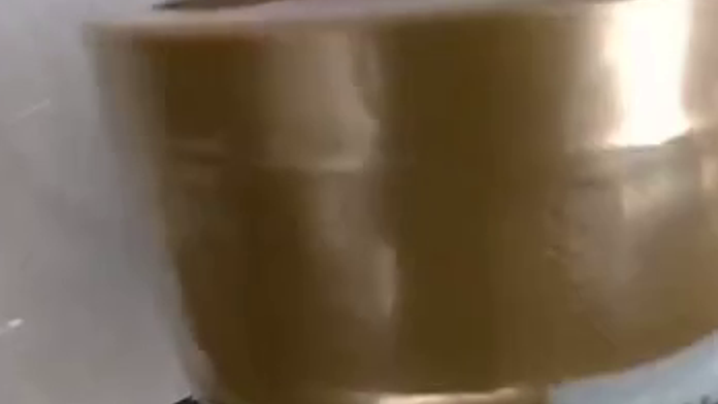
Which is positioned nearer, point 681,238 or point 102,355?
point 681,238

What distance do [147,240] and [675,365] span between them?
7.9cm

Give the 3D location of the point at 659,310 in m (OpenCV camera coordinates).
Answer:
(0.027, 0.010, 0.057)

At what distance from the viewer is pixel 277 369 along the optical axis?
0.062 m

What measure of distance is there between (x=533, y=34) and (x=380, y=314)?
2.6 cm

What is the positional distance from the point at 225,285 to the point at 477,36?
1.27 inches

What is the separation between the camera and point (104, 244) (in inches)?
4.27

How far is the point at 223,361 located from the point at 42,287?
2.30 inches

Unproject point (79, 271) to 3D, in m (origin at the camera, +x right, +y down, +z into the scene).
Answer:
(-0.044, 0.011, 0.110)

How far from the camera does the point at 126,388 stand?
0.117 meters

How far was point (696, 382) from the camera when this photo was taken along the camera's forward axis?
59 mm

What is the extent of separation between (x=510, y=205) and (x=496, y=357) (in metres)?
0.013

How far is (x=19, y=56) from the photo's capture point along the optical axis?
0.327 feet

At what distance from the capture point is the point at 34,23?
9.8cm

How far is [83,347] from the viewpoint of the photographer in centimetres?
11.5

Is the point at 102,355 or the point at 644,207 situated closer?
the point at 644,207

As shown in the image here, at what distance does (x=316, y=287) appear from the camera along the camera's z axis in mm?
59

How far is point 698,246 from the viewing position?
2.27 inches

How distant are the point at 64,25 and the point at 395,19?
6.3 centimetres

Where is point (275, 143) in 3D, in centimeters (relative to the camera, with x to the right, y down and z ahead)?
(-0.7, -0.5, 5.7)

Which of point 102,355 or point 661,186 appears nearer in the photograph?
point 661,186
